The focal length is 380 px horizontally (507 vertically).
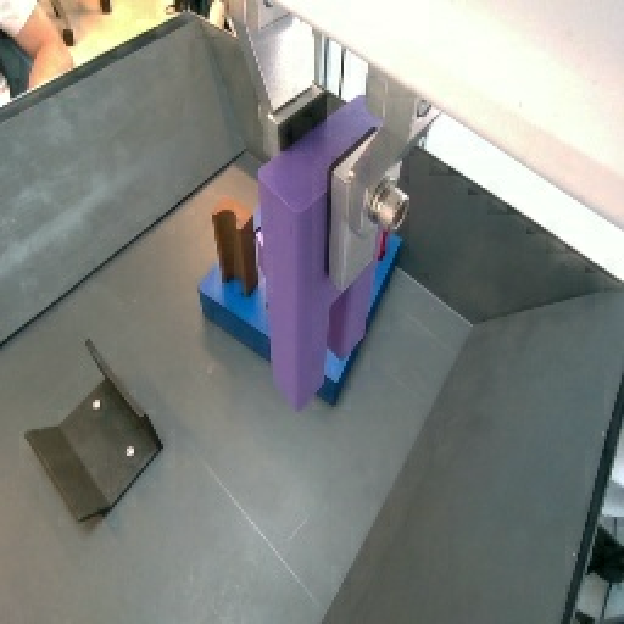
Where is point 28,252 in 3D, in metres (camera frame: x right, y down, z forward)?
(-0.418, -0.068, 0.569)

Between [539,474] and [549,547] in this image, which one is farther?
[539,474]

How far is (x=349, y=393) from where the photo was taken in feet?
1.76

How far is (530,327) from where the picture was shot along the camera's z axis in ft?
1.64

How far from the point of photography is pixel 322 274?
144mm

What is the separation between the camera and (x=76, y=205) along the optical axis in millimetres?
607

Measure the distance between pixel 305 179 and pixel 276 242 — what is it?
20 millimetres

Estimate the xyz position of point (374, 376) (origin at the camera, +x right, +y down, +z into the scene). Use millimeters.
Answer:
(100, 70, 549)

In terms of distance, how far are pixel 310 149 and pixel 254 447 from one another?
0.41 m

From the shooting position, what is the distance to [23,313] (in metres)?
0.56

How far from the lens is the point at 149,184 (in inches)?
26.41

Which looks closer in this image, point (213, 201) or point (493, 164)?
point (493, 164)

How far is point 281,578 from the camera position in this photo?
42.6 centimetres

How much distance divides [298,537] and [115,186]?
514 mm

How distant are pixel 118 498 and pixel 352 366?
12.97 inches

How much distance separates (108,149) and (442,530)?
0.65 meters

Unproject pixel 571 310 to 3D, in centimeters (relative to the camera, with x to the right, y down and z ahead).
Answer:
(33.4, -0.1, 47.2)

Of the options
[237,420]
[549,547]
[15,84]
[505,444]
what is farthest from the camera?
[15,84]

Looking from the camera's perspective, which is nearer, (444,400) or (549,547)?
(549,547)

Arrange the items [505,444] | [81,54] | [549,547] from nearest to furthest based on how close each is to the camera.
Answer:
1. [549,547]
2. [505,444]
3. [81,54]

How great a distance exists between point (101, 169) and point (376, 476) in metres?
0.56

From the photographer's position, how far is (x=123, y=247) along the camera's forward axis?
0.65m

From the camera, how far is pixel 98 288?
0.61 metres
